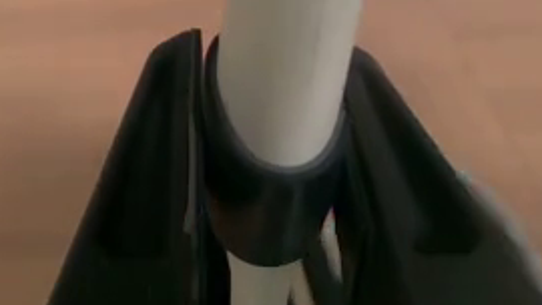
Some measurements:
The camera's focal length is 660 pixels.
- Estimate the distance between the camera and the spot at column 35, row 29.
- 52.0 centimetres.
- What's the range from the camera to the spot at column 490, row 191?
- 45.8 centimetres.
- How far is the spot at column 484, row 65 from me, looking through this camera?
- 53.9 centimetres.
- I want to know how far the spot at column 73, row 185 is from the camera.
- 43.2 centimetres.
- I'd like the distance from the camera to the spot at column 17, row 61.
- 49.6 centimetres.
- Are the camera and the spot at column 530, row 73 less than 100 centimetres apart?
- Yes.
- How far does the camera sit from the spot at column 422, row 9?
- 57.7 centimetres.
